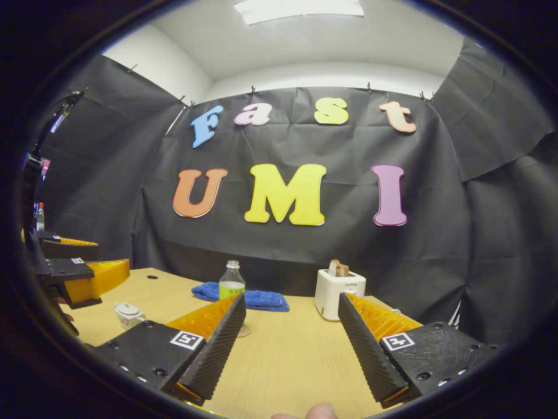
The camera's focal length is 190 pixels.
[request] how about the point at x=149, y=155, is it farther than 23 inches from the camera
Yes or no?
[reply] Yes.
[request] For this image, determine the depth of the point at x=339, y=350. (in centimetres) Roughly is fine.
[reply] 29 centimetres.
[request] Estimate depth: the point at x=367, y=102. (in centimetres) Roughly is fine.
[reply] 97 centimetres.
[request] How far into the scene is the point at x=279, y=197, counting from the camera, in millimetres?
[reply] 849 millimetres.
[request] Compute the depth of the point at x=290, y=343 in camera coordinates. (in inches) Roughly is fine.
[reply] 13 inches.
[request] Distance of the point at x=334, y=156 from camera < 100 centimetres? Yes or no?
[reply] Yes.
